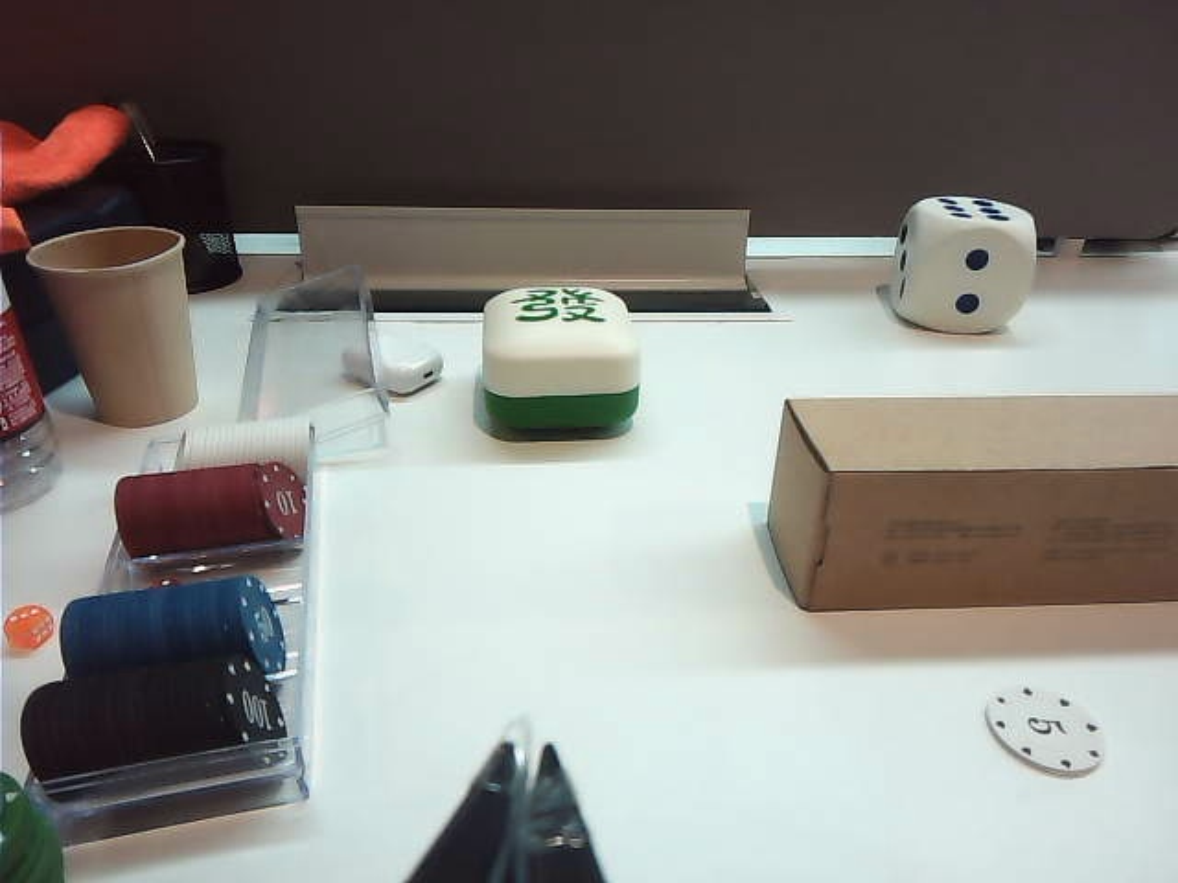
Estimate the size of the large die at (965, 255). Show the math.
Actual span ≈ 10.1 cm
Edges: (954, 332), (974, 198)
Span in pixels = √((974 − 954)² + (332 − 198)²) = 135 px
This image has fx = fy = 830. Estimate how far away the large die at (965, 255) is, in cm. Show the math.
Distance from the camera = focal length × actual span ÷ span in pixels = 830 × 10.1 ÷ 135 = 62.1 cm
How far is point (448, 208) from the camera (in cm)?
67.2
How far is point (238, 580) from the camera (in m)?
0.291
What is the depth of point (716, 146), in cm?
69.6
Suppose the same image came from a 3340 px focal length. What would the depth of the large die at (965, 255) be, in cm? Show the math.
Distance from the camera = focal length × actual span ÷ span in pixels = 3340 × 10.1 ÷ 135 = 249.9 cm
